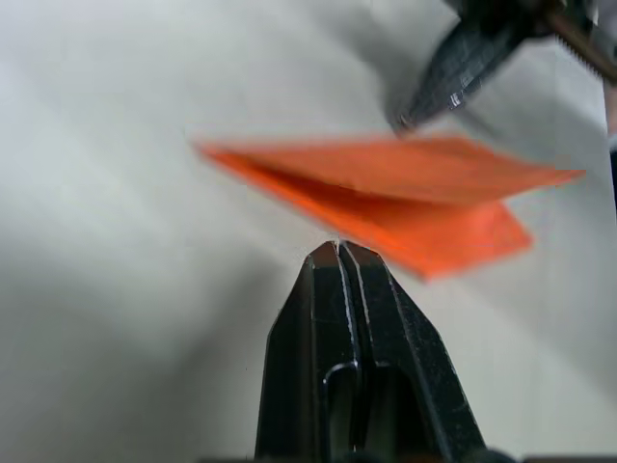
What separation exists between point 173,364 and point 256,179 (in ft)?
0.21

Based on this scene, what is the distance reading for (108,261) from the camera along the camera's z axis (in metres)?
0.10

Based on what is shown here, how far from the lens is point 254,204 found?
0.408ft

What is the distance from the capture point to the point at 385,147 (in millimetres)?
175

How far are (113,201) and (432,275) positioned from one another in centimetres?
11.2

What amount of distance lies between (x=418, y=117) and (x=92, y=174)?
0.458 feet

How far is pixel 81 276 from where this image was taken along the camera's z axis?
95mm

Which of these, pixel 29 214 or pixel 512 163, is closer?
pixel 29 214

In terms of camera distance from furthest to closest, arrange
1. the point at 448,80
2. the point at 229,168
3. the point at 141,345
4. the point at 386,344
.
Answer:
the point at 448,80, the point at 229,168, the point at 141,345, the point at 386,344

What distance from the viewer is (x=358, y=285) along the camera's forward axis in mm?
71

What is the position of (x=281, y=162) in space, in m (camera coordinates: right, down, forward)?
(-0.010, -0.024, 0.137)

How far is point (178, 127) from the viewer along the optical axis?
0.416 ft

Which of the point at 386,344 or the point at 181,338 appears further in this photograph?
the point at 181,338

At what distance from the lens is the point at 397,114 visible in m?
0.19

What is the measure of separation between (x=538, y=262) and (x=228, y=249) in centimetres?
14.8

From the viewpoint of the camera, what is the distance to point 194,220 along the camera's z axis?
11.3 cm

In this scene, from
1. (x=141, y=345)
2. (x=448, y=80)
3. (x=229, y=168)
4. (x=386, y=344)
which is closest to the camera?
(x=386, y=344)

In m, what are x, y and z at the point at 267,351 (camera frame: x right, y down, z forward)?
(-0.007, 0.020, 0.063)

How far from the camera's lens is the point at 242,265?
112 mm

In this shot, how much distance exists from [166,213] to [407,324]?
78mm

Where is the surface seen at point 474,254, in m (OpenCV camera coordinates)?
(0.071, 0.010, 0.161)

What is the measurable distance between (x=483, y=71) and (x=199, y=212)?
0.14 meters

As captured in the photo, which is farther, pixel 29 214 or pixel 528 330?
pixel 528 330
